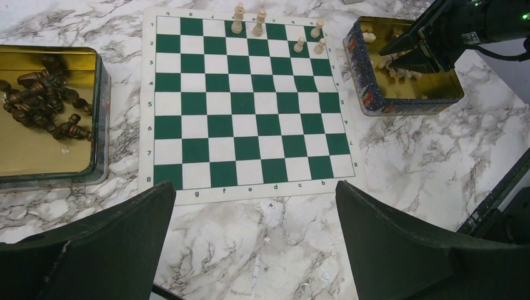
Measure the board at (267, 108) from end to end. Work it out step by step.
Actual span ≈ 33.0 cm
Edge pixels: (141, 105), (348, 111)
Span in the image = sqrt((348 - 141)^2 + (111 - 105)^2) = 207 px
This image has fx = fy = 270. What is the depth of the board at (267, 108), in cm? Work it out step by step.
Depth = focal length * actual span / span in the image = 270 * 33.0 / 207 = 43.0 cm
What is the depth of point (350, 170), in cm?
42.8
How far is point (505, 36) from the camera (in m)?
0.318
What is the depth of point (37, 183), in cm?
30.4
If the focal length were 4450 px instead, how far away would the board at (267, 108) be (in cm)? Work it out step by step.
Depth = focal length * actual span / span in the image = 4450 * 33.0 / 207 = 709.4 cm
